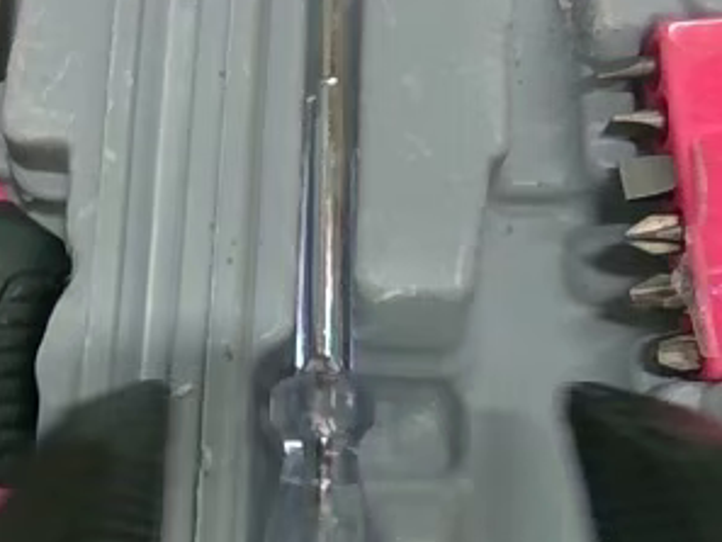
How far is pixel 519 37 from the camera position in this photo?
14.0cm

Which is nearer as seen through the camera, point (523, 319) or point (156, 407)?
point (156, 407)

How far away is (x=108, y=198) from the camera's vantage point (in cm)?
12.2

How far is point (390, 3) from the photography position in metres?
0.135

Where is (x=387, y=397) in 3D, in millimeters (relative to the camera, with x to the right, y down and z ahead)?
(3, 16, 122)

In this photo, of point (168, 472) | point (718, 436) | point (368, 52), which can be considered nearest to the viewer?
point (718, 436)

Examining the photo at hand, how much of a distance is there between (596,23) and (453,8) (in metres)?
0.019

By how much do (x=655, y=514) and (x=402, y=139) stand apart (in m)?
0.066

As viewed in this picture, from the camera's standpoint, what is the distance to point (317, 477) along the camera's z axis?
117 millimetres

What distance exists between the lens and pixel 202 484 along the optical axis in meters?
0.112

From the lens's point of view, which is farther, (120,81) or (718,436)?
(120,81)

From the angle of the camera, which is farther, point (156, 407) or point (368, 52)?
point (368, 52)

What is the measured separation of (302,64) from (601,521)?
75 millimetres

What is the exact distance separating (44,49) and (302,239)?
43mm

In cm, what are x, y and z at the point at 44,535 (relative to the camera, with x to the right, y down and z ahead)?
(-2.3, 1.9, 6.8)

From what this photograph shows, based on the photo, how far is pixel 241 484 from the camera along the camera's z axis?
11.4 centimetres

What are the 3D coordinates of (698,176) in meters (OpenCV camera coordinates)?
(0.042, -0.012, 0.126)

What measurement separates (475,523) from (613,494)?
3.6 centimetres

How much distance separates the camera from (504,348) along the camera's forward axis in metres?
0.126

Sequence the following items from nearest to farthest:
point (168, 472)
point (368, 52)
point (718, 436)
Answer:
point (718, 436) → point (168, 472) → point (368, 52)

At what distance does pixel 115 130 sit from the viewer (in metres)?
0.125

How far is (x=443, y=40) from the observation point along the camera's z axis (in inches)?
5.30

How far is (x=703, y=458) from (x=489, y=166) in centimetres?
6.0
